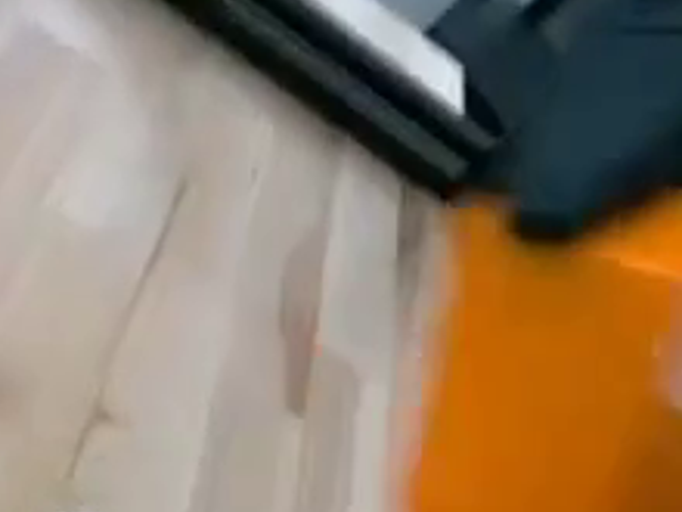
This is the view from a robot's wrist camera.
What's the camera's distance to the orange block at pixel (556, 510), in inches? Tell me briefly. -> It's about 4.5 inches away.
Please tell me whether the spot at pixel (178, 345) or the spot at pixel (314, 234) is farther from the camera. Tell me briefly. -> The spot at pixel (314, 234) is farther.
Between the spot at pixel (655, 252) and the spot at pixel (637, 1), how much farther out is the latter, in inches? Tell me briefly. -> It's 0.9 inches deeper.
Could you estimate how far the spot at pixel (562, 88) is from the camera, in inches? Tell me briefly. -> Depth: 5.1 inches.
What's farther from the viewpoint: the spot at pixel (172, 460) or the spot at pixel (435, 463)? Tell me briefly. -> Probably the spot at pixel (172, 460).
